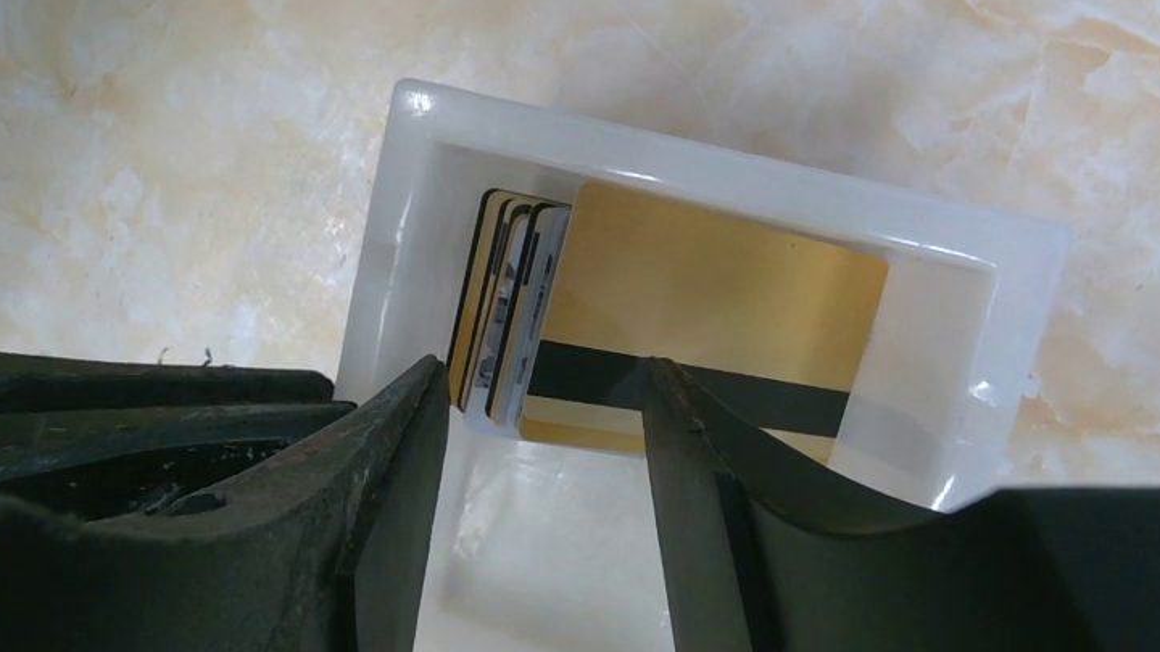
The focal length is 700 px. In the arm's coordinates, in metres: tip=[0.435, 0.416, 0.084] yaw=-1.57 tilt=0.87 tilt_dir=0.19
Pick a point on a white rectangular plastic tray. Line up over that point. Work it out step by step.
White rectangular plastic tray: at (543, 564)
Going straight down, the gripper lands at: (553, 363)
Gap right in the image: about -0.015 m
Gap up in the image: about -0.072 m
Image right, in the arm's axes = (cos(yaw), sin(yaw)) = (cos(-1.57), sin(-1.57)) = (0.001, -1.000)
Image up, in the arm's axes = (-sin(yaw), cos(yaw)) = (1.000, 0.001)
Move = gap right * image right + gap up * image up = -0.015 * (0.001, -1.000) + (-0.072) * (1.000, 0.001) = (-0.072, 0.015) m
Target = tip + move = (0.435, 0.416) + (-0.072, 0.015) = (0.363, 0.431) m
Length of the move = sqrt((-0.072)^2 + 0.015^2) = 0.074 m
Lined up before moving (within 0.02 m)? 0.074 >= 0.02, so no
